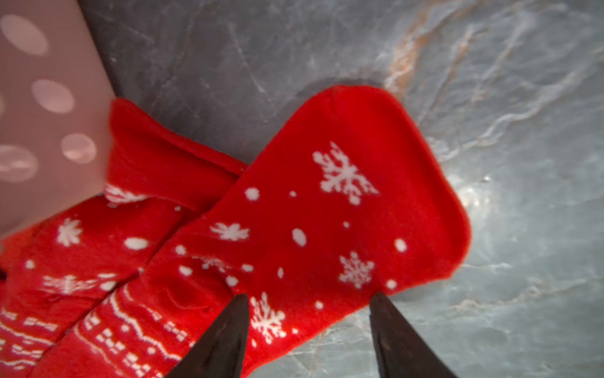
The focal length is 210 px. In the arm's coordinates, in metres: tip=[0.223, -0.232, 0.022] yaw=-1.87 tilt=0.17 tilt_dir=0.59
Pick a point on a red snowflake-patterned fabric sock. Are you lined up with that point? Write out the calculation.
Red snowflake-patterned fabric sock: at (66, 261)
Going straight down, the gripper lands at: (305, 306)
Gap right in the picture ≈ -0.099 m
Gap up in the picture ≈ 0.022 m
Picture right, in the arm's axes = (cos(yaw), sin(yaw)) = (cos(-1.87), sin(-1.87)) = (-0.295, -0.956)
Picture up, in the arm's axes = (-sin(yaw), cos(yaw)) = (0.956, -0.295)
Move = gap right × picture right + gap up × picture up = -0.099 × (-0.295, -0.956) + 0.022 × (0.956, -0.295) = (0.050, 0.088) m
New position = tip + move = (0.223, -0.232) + (0.050, 0.088) = (0.273, -0.144) m
Distance to move = √(0.050² + 0.088²) = 0.101 m
Lined up (within 0.02 m)? 0.101 ≥ 0.02, so no
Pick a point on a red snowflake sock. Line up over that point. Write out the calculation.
Red snowflake sock: at (340, 221)
Going straight down, the gripper lands at: (305, 306)
Gap right in the picture ≈ 0.014 m
Gap up in the picture ≈ 0.040 m
Picture right, in the arm's axes = (cos(yaw), sin(yaw)) = (cos(-1.87), sin(-1.87)) = (-0.295, -0.956)
Picture up, in the arm's axes = (-sin(yaw), cos(yaw)) = (0.956, -0.295)
Move = gap right × picture right + gap up × picture up = 0.014 × (-0.295, -0.956) + 0.040 × (0.956, -0.295) = (0.034, -0.025) m
New position = tip + move = (0.223, -0.232) + (0.034, -0.025) = (0.257, -0.257) m
Distance to move = √(0.034² + (-0.025)²) = 0.042 m
Already lined up (within 0.02 m)? 0.042 ≥ 0.02, so no
